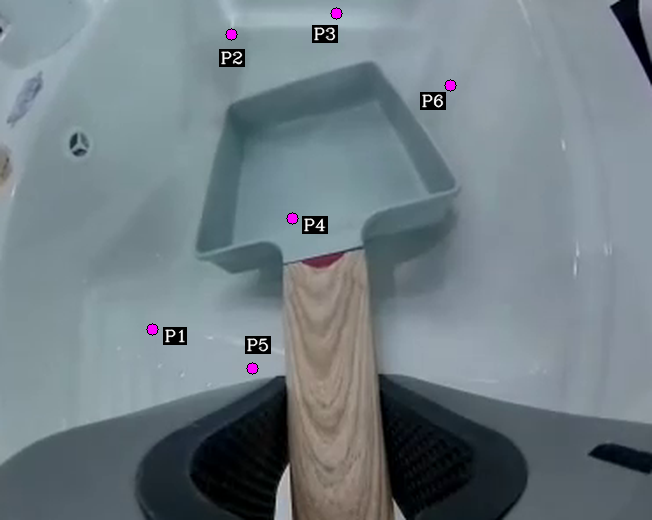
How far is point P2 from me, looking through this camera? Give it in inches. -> 10.0
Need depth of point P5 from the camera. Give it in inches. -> 5.1
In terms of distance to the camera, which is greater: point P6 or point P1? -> point P6
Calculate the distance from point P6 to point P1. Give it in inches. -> 11.9
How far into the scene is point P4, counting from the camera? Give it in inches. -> 7.6
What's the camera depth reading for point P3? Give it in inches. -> 9.6
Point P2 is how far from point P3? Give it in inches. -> 5.2
